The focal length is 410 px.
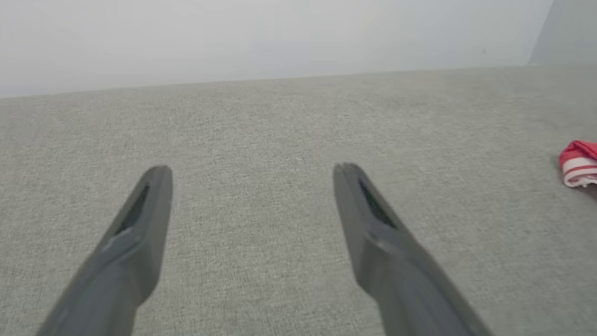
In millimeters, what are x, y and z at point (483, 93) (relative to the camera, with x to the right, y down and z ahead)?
(191, -78, 431)

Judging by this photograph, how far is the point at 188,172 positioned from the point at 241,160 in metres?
0.041

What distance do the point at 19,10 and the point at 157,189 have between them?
21.88 inches

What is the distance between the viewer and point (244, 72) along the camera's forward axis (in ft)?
2.071

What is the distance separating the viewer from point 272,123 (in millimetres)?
359

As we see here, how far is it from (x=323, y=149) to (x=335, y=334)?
15.0cm

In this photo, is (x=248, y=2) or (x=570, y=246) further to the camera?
(x=248, y=2)

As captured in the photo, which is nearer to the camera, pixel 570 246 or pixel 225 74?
pixel 570 246

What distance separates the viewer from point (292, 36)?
24.37 inches

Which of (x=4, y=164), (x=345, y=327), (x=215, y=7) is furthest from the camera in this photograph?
(x=215, y=7)

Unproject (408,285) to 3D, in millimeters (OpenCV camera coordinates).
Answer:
(18, 19, 74)

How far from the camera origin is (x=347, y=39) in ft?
2.137

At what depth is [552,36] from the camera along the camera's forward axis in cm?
77.5

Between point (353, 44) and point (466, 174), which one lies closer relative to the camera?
point (466, 174)

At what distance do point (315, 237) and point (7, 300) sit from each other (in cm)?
17.3

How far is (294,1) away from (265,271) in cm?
46.7

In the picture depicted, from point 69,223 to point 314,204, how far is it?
15.8 cm

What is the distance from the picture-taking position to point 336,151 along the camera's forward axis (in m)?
0.327

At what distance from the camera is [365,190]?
0.094m

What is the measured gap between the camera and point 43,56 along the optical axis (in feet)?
1.722

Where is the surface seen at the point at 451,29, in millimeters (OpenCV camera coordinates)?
(265, -239, 698)

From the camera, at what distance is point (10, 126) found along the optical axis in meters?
0.344

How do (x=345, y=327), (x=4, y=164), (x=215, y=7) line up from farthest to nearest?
(x=215, y=7) → (x=4, y=164) → (x=345, y=327)
